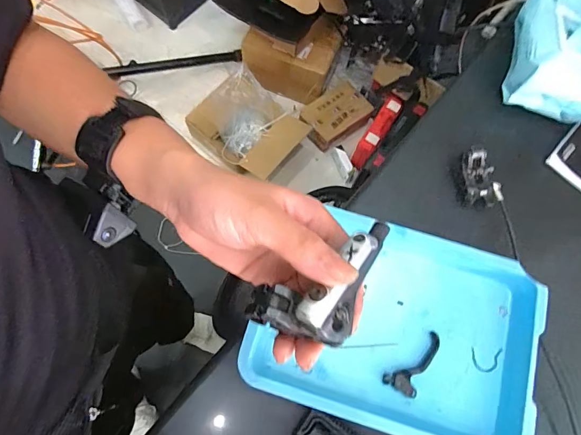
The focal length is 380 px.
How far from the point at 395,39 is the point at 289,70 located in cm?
37.7

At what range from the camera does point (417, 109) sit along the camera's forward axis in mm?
1354

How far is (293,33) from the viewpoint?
122.4 cm

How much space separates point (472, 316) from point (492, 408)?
0.338 ft

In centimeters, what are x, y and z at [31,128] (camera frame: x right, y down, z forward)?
(-20.6, -7.1, 29.3)

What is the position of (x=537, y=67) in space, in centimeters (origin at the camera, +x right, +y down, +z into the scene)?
(32.9, -20.0, 51.4)

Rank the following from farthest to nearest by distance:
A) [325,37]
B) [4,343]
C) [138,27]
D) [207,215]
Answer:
[138,27] → [325,37] → [4,343] → [207,215]

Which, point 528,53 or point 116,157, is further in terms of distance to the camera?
point 528,53

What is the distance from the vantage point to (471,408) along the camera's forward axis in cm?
44.4

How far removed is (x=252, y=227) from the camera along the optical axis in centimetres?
20.6

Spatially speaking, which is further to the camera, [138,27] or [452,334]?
[138,27]

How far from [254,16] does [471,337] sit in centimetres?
117.7

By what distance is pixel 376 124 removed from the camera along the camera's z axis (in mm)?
1457

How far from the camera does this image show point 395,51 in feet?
4.24

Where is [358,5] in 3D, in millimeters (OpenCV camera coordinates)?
(251, -791, 1415)

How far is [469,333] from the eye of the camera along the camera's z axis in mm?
473

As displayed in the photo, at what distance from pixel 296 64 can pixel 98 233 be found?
4.115 feet

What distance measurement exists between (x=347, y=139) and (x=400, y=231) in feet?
3.69

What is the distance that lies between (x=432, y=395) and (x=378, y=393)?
0.06m

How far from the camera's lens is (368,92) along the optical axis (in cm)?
153.8

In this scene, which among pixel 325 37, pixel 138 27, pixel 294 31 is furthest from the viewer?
pixel 138 27

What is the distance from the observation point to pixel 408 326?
1.550 ft

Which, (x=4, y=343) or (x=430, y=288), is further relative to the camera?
(x=430, y=288)
